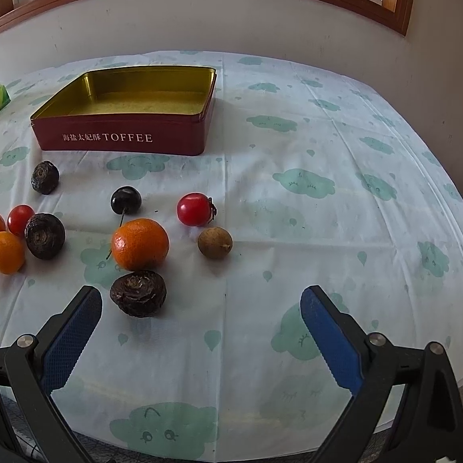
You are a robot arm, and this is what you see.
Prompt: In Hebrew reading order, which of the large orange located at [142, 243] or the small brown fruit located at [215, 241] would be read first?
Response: The small brown fruit.

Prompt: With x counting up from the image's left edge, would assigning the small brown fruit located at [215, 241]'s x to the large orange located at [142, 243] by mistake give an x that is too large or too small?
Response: Too large.

